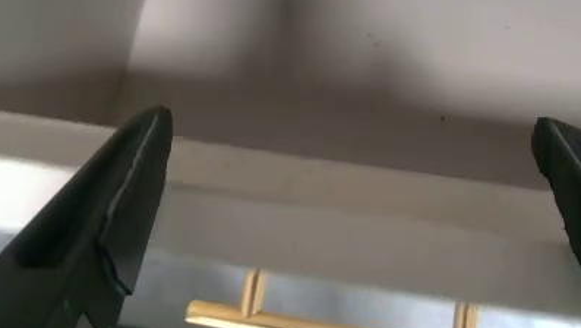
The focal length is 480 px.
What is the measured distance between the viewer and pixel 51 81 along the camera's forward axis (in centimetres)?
24.5

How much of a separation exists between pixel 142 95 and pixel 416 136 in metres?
0.179

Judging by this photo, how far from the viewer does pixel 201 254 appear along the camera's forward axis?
0.450ft

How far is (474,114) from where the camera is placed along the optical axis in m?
0.296

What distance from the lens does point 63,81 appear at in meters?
0.255

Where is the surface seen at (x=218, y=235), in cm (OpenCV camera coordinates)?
(-2.0, 2.0, 13.7)

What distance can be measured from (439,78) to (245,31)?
0.132 m

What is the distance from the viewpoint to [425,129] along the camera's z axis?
0.978 ft

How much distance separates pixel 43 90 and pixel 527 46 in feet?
0.935

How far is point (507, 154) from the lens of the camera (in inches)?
11.50

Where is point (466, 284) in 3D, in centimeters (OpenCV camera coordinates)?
(4.7, 3.2, 12.7)

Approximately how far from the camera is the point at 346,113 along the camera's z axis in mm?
304

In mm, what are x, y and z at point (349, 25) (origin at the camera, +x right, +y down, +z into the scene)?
(39, -92, 311)

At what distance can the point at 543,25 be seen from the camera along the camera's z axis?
300mm

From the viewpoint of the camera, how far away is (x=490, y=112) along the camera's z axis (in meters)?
0.296

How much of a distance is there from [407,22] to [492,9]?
0.188ft

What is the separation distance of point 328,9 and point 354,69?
1.79 inches

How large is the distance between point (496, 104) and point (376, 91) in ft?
0.253
